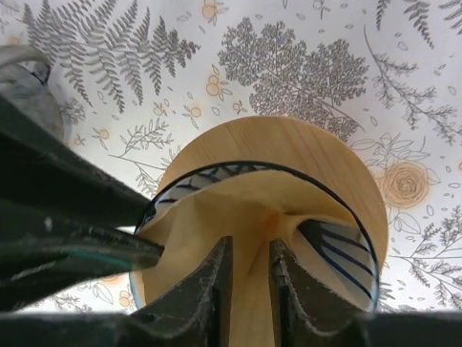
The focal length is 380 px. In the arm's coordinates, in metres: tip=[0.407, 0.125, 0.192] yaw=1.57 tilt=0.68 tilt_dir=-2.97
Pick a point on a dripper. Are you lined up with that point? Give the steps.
Dripper: at (337, 252)
Spot straight below the gripper: (254, 234)
Gap right in the picture ≈ 0.034 m
Gap up in the picture ≈ -0.001 m
Picture right, in the arm's axes = (cos(yaw), sin(yaw)) = (cos(1.57), sin(1.57)) = (0.001, 1.000)
Picture up, in the arm's axes = (-sin(yaw), cos(yaw)) = (-1.000, 0.001)
Move = gap right * picture right + gap up * picture up = 0.034 * (0.001, 1.000) + (-0.001) * (-1.000, 0.001) = (0.001, 0.034) m
New position = tip + move = (0.407, 0.125) + (0.001, 0.034) = (0.408, 0.159) m
Distance to move = sqrt(0.001^2 + 0.034^2) = 0.034 m
Lined up (within 0.02 m)? 0.034 >= 0.02, so no
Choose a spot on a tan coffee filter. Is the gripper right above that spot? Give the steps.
Tan coffee filter: at (238, 200)
Spot straight below the gripper: (254, 234)
Gap right in the picture ≈ -0.005 m
Gap up in the picture ≈ 0.018 m
Picture right, in the arm's axes = (cos(yaw), sin(yaw)) = (cos(1.57), sin(1.57)) = (0.001, 1.000)
Picture up, in the arm's axes = (-sin(yaw), cos(yaw)) = (-1.000, 0.001)
Move = gap right * picture right + gap up * picture up = -0.005 * (0.001, 1.000) + 0.018 * (-1.000, 0.001) = (-0.018, -0.005) m
New position = tip + move = (0.407, 0.125) + (-0.018, -0.005) = (0.389, 0.120) m
Distance to move = sqrt((-0.018)^2 + (-0.005)^2) = 0.019 m
Lined up (within 0.02 m)? 0.019 < 0.02, so yes
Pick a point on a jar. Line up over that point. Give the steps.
Jar: at (18, 76)
Spot straight below the gripper: (254, 234)
Gap right in the picture ≈ -0.220 m
Gap up in the picture ≈ 0.086 m
Picture right, in the arm's axes = (cos(yaw), sin(yaw)) = (cos(1.57), sin(1.57)) = (0.001, 1.000)
Picture up, in the arm's axes = (-sin(yaw), cos(yaw)) = (-1.000, 0.001)
Move = gap right * picture right + gap up * picture up = -0.220 * (0.001, 1.000) + 0.086 * (-1.000, 0.001) = (-0.086, -0.220) m
New position = tip + move = (0.407, 0.125) + (-0.086, -0.220) = (0.321, -0.095) m
Distance to move = sqrt((-0.086)^2 + (-0.220)^2) = 0.236 m
Already lined up (within 0.02 m)? 0.236 >= 0.02, so no
